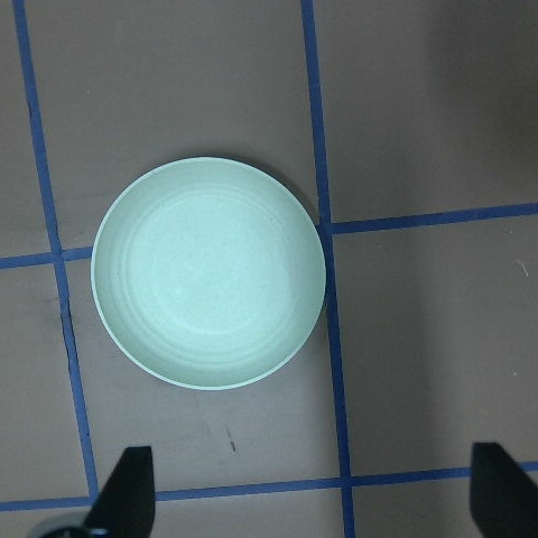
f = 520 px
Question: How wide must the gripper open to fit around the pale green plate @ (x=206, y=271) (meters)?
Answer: 0.202 m

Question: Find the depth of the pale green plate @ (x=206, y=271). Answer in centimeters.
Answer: 46.7 cm

